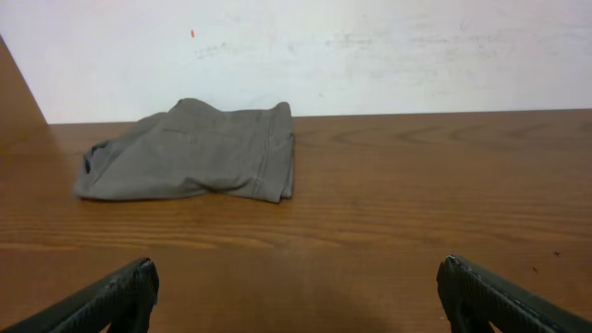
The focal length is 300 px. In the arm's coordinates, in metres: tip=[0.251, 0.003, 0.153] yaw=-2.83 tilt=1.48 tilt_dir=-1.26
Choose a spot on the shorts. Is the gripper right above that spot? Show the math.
Shorts: pixel (190, 152)
Going straight down, the gripper lands: below the image
Offset right in the image ≈ -0.160 m
Offset up in the image ≈ 0.323 m
Image right, in the arm's axes = (cos(yaw), sin(yaw)) = (cos(-2.83), sin(-2.83)) = (-0.952, -0.307)
Image up, in the arm's axes = (-sin(yaw), cos(yaw)) = (0.307, -0.952)
Move = offset right × image right + offset up × image up = -0.160 × (-0.952, -0.307) + 0.323 × (0.307, -0.952) = (0.251, -0.258) m
Goal = tip + move = (0.251, 0.003) + (0.251, -0.258) = (0.502, -0.255) m
Length of the move = √(0.251² + (-0.258)²) = 0.360 m
Lined up (within 0.02 m)? 0.360 ≥ 0.02, so no
